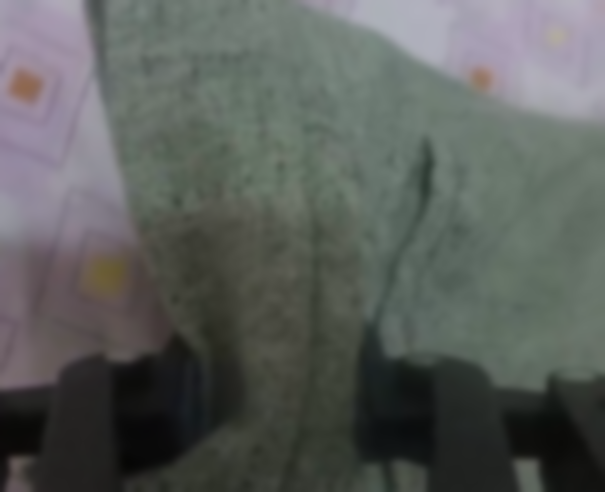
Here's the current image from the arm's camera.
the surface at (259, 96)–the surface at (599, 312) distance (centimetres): 17
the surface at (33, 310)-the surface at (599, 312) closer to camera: surface at (33, 310)
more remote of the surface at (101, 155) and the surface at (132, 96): surface at (101, 155)
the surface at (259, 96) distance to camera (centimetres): 15
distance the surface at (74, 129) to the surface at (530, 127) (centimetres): 16
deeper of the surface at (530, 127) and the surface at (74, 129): surface at (530, 127)
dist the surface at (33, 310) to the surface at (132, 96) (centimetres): 7
